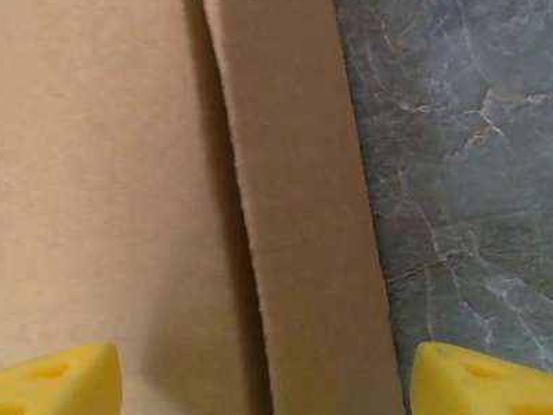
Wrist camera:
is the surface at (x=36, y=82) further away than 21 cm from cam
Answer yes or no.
No
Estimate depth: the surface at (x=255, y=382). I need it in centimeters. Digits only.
9.0
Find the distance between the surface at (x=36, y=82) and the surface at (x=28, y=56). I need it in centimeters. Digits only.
0.6
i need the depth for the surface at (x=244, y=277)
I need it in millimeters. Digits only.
89
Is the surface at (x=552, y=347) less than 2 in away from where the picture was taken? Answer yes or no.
No
